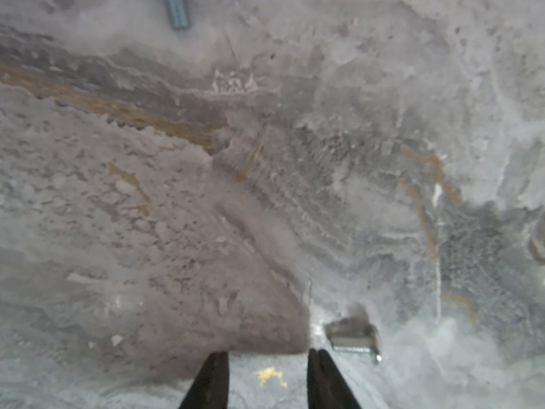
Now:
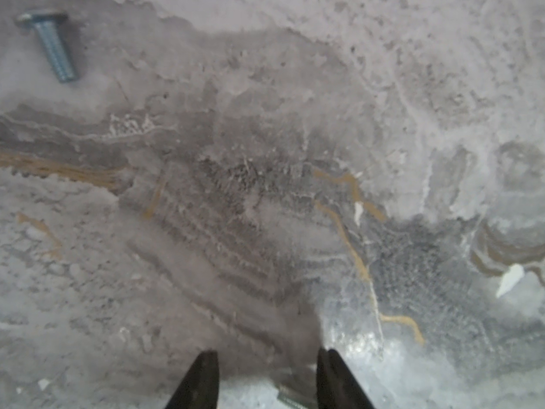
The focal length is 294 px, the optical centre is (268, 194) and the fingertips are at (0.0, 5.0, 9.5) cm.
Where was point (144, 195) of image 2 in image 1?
[238, 158]
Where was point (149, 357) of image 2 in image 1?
[222, 320]
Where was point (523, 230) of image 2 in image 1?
out of view
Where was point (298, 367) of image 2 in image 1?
[359, 338]
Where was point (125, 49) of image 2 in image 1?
[238, 1]
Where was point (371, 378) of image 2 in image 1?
[424, 352]
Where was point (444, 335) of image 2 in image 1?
[493, 316]
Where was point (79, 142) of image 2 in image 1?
[180, 95]
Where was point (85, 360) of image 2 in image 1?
[161, 319]
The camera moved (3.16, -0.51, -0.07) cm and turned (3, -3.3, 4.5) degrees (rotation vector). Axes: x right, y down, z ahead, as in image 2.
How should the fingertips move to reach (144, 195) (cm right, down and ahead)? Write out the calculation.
Match in image 1: (238, 158)
Lens distortion: small
With the camera's turn undone = (238, 158) rotated by (-3, 3.3, -4.5) degrees = (253, 175)
Disparity in x = 253 − 144 = 109 px
Pixels from centre = 253 − 268 = -15 px
Depth = (focal length × move right − pixels from centre × move ahead) ÷ disparity = (294 × 3.16 − (-15) × (-0.07)) ÷ 109 = (929.04 − 1.05) ÷ 109 = 927.99 ÷ 109 = 8.5 cm
Right of the camera = (x − centre x) × depth ÷ focal length = (144 − 268) × 8.5 ÷ 294 = -3.6 cm
Down from the camera = (y − centre y) × depth ÷ focal length = (195 − 194) × 8.5 ÷ 294 = 0.0 cm
Offset = (right, down, depth) − fingertips = (-3.6, 0.0, 8.5) − (0.0, 5.0, 9.5) = (-3.6, -5.0, -1.0) cm
If I closed now, would that point be between the fingertips? no
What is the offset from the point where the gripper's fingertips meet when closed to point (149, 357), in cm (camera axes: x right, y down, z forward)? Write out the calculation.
Match in image 1: (222, 320)
Lens distortion: small
With the camera's turn undone = (222, 320) rotated by (-3, 3.3, -4.5) degrees = (249, 340)
Disparity in x = 249 − 149 = 100 px
Pixels from centre = 249 − 268 = -19 px
Depth = (focal length × move right − pixels from centre × move ahead) ÷ disparity = (294 × 3.16 − (-19) × (-0.07)) ÷ 100 = (929.04 − 1.33) ÷ 100 = 927.71 ÷ 100 = 9.3 cm
Right of the camera ≈ -3.8 cm
Down from the camera ≈ 4.8 cm
Offset = (right, down, depth) − fingertips = (-3.8, 4.8, 9.3) − (0.0, 5.0, 9.5) = (-3.8, -0.2, -0.2) cm
If I closed now, would that point be between the fingertips? maybe
